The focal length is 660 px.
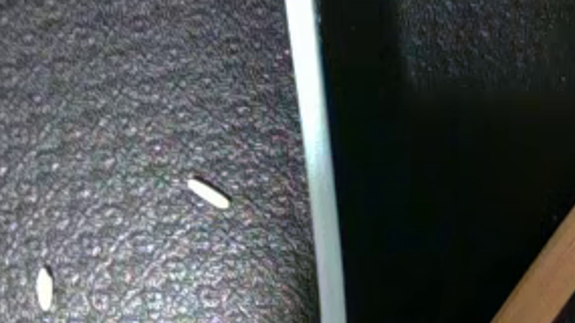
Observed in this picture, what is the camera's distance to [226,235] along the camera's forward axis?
10.3 centimetres

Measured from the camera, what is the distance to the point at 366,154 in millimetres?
97

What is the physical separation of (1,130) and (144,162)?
0.03 metres

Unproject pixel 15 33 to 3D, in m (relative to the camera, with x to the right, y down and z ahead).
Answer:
(-0.042, -0.020, 0.108)

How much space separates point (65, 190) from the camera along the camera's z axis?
10.8cm

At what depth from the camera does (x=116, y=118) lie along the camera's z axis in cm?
10.5

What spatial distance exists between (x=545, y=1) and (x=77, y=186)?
7.6cm

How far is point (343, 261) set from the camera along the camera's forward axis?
0.10m

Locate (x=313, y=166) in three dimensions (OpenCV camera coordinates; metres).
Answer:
(0.004, 0.001, 0.098)

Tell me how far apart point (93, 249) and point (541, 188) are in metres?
0.07

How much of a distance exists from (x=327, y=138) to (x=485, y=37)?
0.03 metres

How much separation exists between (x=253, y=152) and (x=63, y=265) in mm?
37

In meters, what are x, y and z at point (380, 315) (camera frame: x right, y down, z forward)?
(0.014, 0.024, 0.098)

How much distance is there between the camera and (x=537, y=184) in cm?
9.2

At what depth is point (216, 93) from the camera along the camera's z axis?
10.2 centimetres

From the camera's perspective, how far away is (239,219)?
102mm

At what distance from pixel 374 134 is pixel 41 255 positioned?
0.190 feet

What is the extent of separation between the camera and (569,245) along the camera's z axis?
0.298 feet
